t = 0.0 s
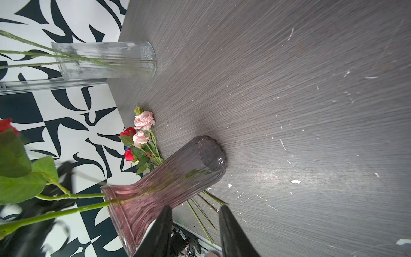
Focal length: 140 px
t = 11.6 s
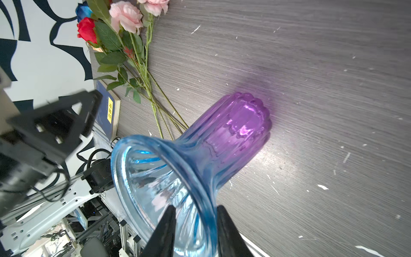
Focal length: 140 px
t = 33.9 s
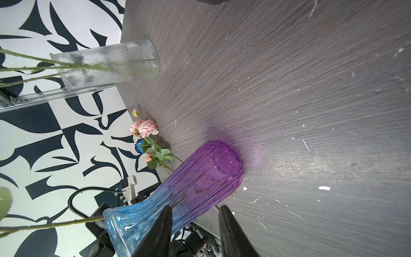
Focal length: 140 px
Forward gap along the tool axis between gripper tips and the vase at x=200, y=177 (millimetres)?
roughly 122 mm
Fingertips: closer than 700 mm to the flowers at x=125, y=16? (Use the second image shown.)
yes
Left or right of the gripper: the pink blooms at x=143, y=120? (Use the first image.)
left
